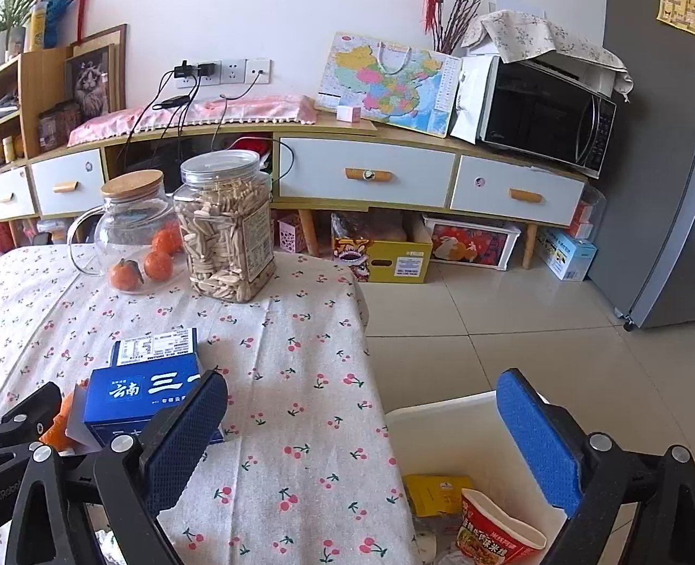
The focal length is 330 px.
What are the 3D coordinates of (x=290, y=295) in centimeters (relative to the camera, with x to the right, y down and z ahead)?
(-6.4, 1.5, 37.2)

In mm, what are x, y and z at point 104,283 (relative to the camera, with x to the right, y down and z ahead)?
(-327, 1, 358)

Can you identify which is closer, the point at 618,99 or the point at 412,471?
the point at 412,471

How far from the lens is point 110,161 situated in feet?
2.479

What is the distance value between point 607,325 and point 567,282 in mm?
242

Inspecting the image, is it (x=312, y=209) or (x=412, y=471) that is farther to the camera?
(x=312, y=209)

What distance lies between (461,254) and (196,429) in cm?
105.9

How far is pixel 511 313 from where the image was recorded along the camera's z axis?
2.881 ft

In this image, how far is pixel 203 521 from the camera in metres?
0.167

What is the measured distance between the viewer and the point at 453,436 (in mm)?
358

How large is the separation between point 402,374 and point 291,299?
40.9 centimetres

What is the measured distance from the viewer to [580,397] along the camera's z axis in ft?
2.063

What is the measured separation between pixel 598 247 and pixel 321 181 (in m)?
1.023

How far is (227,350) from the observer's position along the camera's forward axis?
298 mm

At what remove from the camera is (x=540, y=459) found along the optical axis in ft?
0.230

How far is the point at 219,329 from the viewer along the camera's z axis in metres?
0.320

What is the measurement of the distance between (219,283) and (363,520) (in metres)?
0.273

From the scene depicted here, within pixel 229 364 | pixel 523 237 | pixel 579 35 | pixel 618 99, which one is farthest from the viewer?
pixel 523 237

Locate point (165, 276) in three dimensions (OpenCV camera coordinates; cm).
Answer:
(-22.7, -0.8, 36.9)

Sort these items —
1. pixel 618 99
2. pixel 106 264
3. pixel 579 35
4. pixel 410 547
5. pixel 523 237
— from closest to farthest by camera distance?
pixel 410 547 → pixel 106 264 → pixel 579 35 → pixel 618 99 → pixel 523 237

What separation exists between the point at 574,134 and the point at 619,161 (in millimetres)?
301

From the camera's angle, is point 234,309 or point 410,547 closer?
point 410,547

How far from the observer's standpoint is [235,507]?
180 mm
